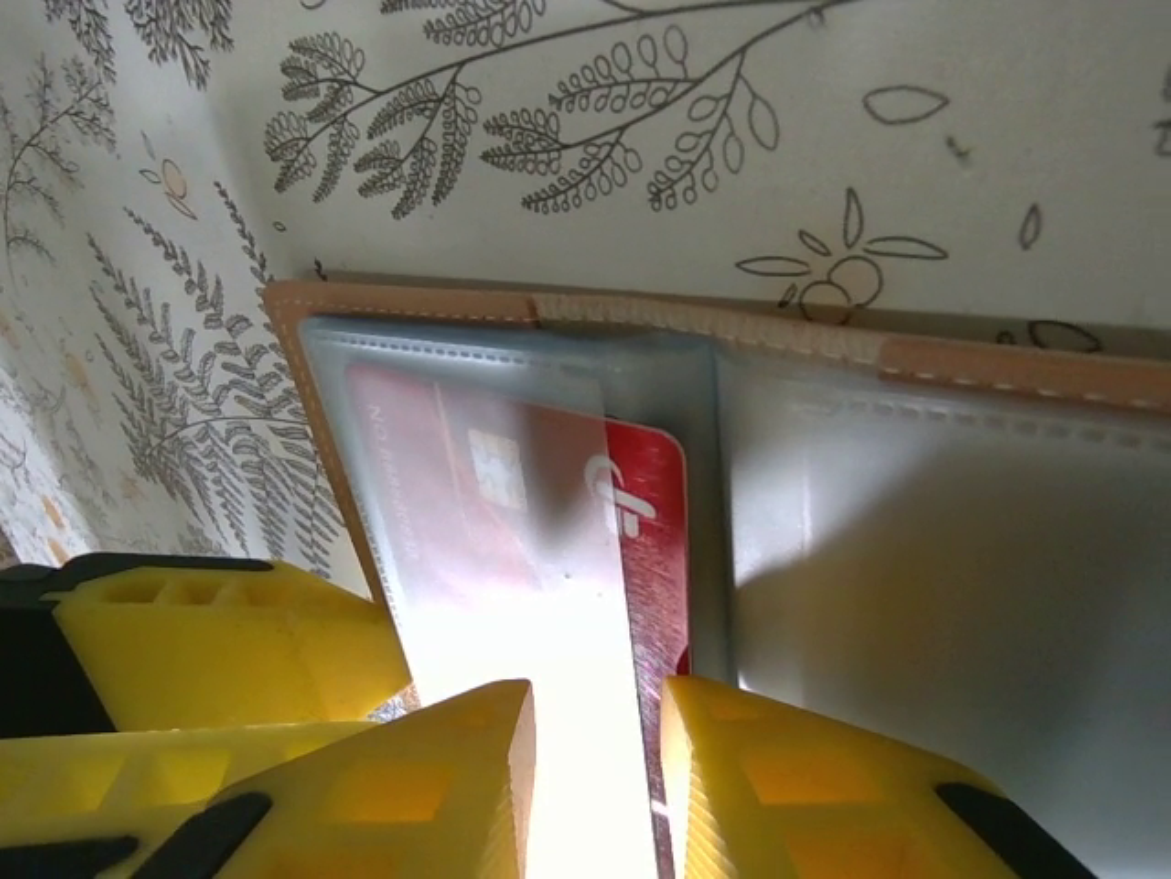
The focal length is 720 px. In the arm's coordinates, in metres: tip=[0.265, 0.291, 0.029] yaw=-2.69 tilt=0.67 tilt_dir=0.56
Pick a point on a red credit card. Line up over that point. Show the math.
Red credit card: at (505, 495)
Going straight down, the gripper lands at: (621, 688)
Error right in the picture ≈ -0.018 m
Error up in the picture ≈ 0.025 m
Picture right, in the arm's axes = (cos(yaw), sin(yaw)) = (cos(-2.69), sin(-2.69)) = (-0.900, -0.436)
Picture up, in the arm's axes = (-sin(yaw), cos(yaw)) = (0.436, -0.900)
Move = error right * picture right + error up * picture up = -0.018 * (-0.900, -0.436) + 0.025 * (0.436, -0.900) = (0.027, -0.015) m
Goal = tip + move = (0.265, 0.291) + (0.027, -0.015) = (0.292, 0.276) m
Distance to move = sqrt(0.027^2 + (-0.015)^2) = 0.031 m
Already lined up (within 0.02 m)? 0.031 >= 0.02, so no
